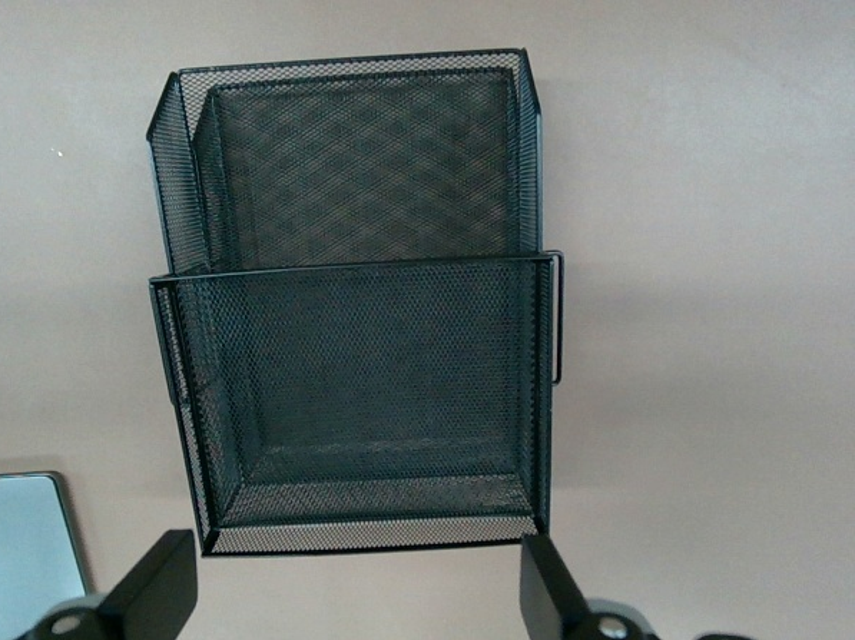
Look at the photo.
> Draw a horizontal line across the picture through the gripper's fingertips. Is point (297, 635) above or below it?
below
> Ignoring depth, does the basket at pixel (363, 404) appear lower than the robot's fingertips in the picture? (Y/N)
N
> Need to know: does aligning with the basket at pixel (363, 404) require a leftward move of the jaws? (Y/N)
Y
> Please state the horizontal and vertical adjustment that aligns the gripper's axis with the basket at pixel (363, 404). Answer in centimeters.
left by 2.0, then down by 3.5
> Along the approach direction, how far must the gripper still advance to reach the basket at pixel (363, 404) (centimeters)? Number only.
35.0
